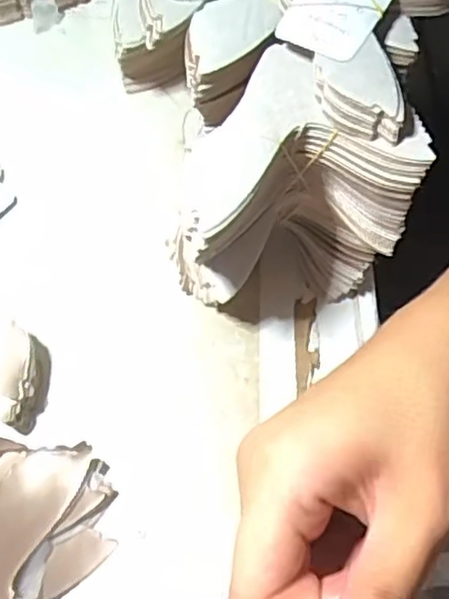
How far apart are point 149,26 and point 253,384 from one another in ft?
0.968

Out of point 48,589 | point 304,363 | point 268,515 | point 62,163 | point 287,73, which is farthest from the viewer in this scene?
point 62,163

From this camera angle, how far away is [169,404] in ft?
1.660

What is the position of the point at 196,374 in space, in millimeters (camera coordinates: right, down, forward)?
(-21, 57, 513)

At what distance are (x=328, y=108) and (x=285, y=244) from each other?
17.6 centimetres

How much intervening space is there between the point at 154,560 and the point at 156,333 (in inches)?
6.54

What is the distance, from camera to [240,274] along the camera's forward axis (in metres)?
0.469

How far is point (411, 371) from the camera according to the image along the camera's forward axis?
237 mm

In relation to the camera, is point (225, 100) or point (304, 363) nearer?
point (225, 100)

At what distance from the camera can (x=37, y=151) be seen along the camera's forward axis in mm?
589

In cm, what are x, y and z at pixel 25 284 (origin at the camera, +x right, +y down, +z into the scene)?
(-16.0, -1.2, 53.7)

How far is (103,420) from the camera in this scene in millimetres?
501

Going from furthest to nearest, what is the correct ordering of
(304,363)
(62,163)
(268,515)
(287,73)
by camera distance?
(62,163) → (304,363) → (287,73) → (268,515)

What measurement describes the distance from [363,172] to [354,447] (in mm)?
228

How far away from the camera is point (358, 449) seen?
22.1cm

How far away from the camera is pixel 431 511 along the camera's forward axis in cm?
21.4

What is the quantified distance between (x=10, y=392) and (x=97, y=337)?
81 mm

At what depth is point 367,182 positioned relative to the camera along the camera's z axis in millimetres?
409

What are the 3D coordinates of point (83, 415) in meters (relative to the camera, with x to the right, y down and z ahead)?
(-0.105, 0.086, 0.502)

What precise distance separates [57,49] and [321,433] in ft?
1.789

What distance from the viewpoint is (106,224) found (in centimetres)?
57.6

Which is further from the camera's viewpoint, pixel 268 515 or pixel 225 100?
pixel 225 100

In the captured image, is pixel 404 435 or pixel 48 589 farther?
pixel 48 589
